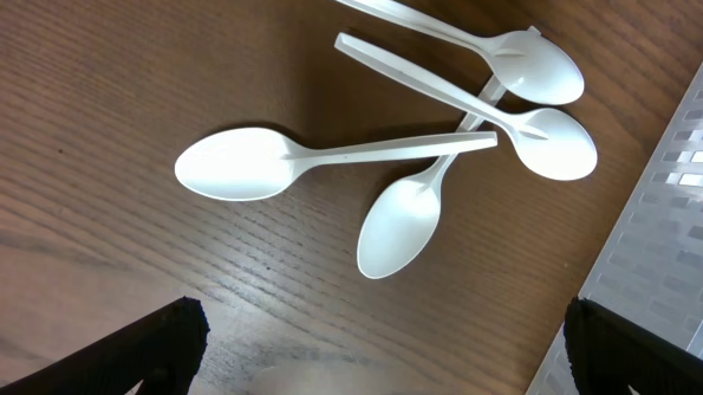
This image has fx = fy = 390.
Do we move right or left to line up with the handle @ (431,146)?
From what I can see, right.

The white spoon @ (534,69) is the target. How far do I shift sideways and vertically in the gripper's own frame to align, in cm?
It's 8.6 cm to the right and 3.6 cm up in the gripper's frame.

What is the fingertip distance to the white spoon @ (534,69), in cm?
About 17.5 cm straight-line.

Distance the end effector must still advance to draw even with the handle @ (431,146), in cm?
12.5 cm from the fingertips.

